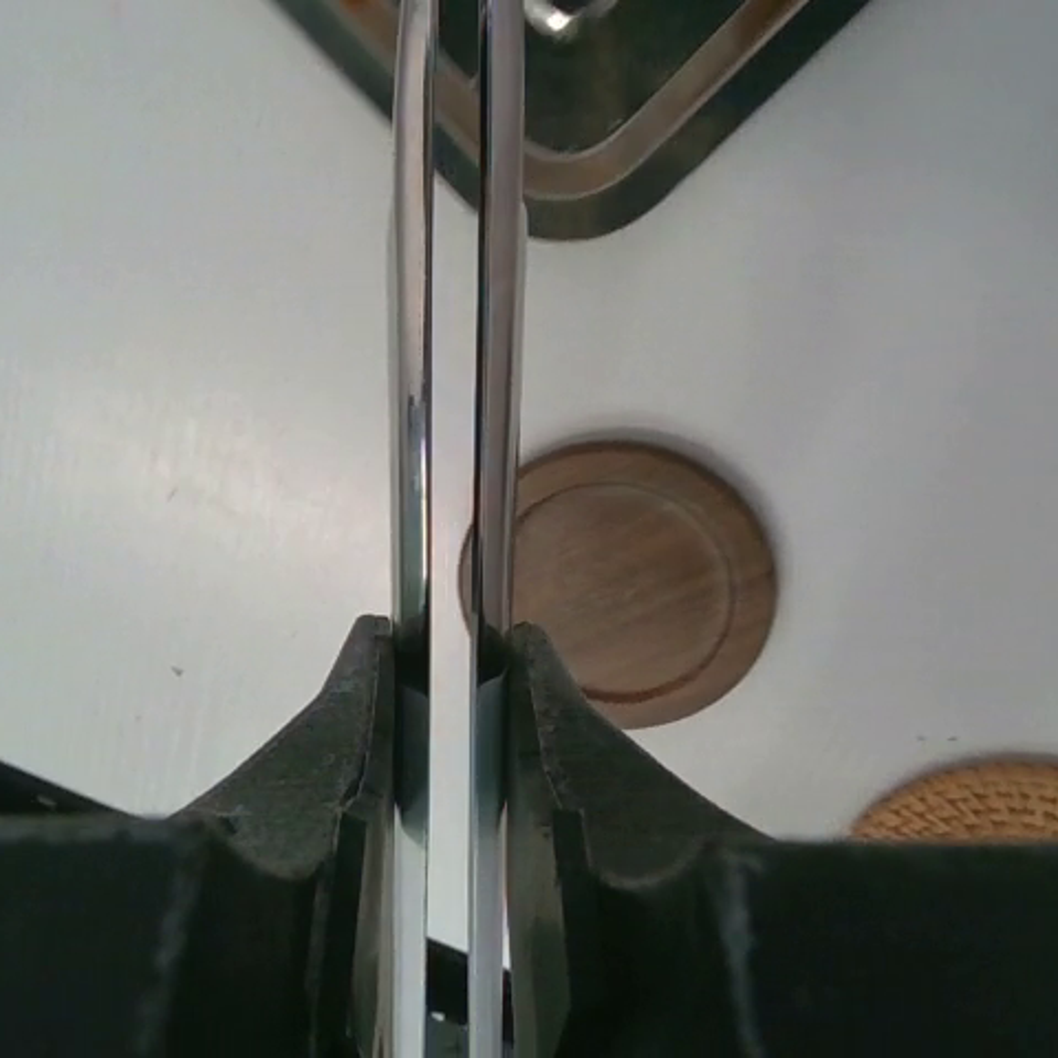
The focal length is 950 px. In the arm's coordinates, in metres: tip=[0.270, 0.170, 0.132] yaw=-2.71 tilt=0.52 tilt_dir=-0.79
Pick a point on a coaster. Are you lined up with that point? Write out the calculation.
Coaster: at (640, 541)
Going straight down, the gripper lands at: (551, 419)
Gap right in the picture ≈ 0.026 m
Gap up in the picture ≈ -0.032 m
Picture right, in the arm's axes = (cos(yaw), sin(yaw)) = (cos(-2.71), sin(-2.71)) = (-0.908, -0.418)
Picture up, in the arm's axes = (-sin(yaw), cos(yaw)) = (0.418, -0.908)
Move = gap right · picture right + gap up · picture up = 0.026 · (-0.908, -0.418) + (-0.032) · (0.418, -0.908) = (-0.037, 0.018) m
Target = tip + move = (0.270, 0.170) + (-0.037, 0.018) = (0.233, 0.188) m
Length of the move = √((-0.037)² + 0.018²) = 0.041 m
Lined up (within 0.02 m)? 0.041 ≥ 0.02, so no
